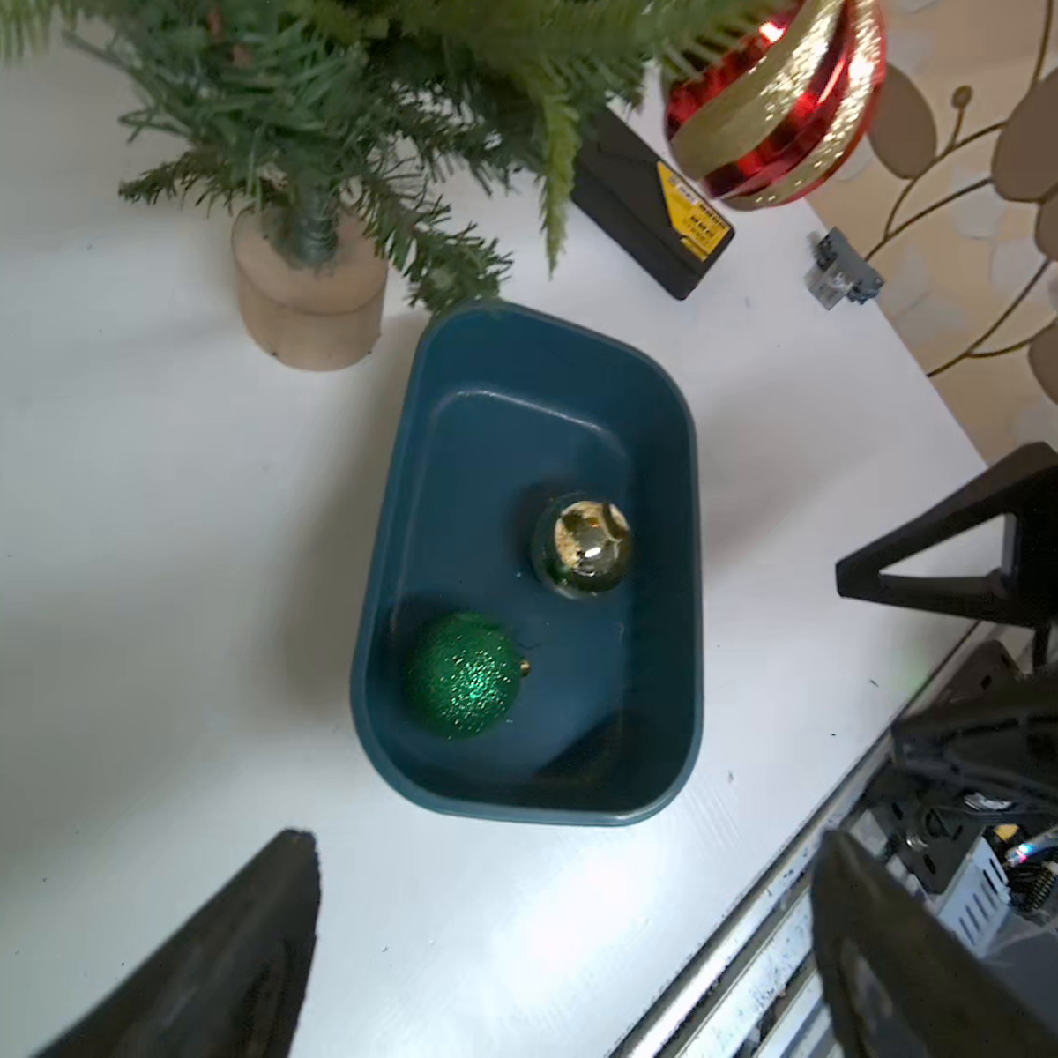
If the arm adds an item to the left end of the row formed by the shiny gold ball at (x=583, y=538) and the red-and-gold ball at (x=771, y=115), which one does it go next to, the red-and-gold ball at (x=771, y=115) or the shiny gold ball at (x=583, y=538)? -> the shiny gold ball
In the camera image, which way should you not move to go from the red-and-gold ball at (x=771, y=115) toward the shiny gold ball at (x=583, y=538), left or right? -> right
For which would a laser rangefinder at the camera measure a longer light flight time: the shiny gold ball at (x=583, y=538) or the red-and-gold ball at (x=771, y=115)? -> the shiny gold ball
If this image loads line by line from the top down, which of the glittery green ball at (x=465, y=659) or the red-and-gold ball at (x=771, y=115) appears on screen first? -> the red-and-gold ball
